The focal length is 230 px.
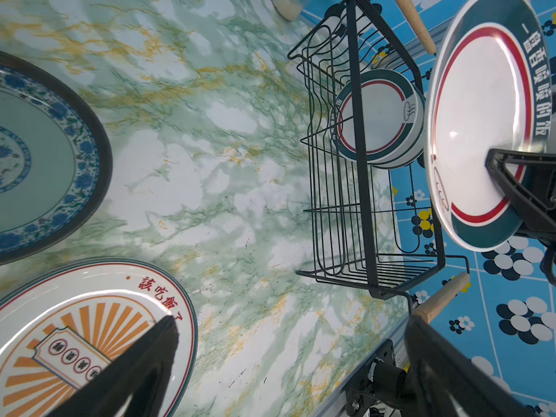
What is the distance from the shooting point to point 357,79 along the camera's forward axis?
1.040 ft

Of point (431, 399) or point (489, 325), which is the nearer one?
point (431, 399)

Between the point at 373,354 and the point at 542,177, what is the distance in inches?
19.37

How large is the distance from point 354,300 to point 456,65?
464mm

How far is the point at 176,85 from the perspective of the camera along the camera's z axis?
0.302 metres

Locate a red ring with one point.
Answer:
(479, 123)

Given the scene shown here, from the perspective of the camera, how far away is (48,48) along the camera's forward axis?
0.224m

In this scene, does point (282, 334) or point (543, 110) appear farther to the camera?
point (282, 334)

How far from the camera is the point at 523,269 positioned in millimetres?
570

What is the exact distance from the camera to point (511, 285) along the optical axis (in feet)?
1.929

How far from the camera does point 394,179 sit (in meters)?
0.766

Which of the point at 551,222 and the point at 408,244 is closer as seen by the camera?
the point at 551,222

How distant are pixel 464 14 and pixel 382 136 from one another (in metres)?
0.314

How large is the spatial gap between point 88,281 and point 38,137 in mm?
123

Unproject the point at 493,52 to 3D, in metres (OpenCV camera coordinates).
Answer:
(0.183, -0.124, 0.184)

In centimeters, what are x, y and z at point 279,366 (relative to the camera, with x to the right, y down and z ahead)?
(0.4, 22.8, 37.3)

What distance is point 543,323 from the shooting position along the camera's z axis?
1.807 feet

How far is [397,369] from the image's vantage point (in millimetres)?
491
